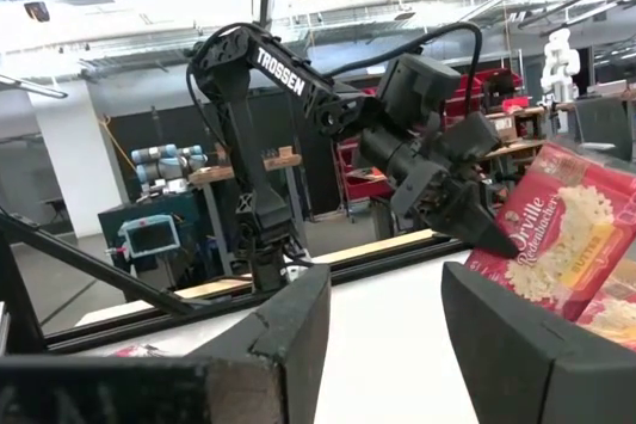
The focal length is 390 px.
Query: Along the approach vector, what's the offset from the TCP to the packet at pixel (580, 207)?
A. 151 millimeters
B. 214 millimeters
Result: B
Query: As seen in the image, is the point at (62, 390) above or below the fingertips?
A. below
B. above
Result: A
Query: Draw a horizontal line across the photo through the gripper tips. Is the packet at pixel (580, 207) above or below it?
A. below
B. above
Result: B
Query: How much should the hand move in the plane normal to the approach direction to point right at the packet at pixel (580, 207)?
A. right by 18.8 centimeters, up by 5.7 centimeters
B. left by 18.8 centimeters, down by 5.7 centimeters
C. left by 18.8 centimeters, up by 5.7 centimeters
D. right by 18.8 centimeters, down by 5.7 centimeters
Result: D
